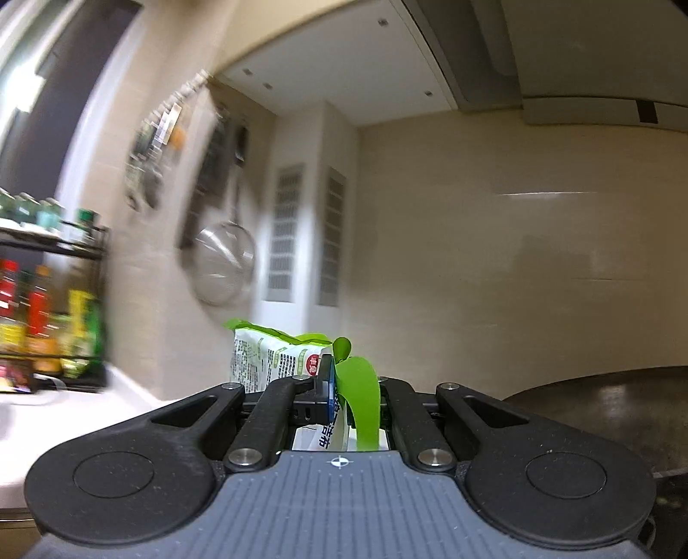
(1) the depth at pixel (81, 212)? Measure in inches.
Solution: 25.2 inches.
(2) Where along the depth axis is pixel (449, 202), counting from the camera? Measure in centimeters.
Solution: 62.5 centimeters.
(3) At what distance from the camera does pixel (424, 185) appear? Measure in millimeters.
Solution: 659 millimeters.
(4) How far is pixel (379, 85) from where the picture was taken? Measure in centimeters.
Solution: 59.1 centimeters.
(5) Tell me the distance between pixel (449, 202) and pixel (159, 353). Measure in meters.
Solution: 0.633 meters.
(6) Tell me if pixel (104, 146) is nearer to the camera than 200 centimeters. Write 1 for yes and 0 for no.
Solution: 1
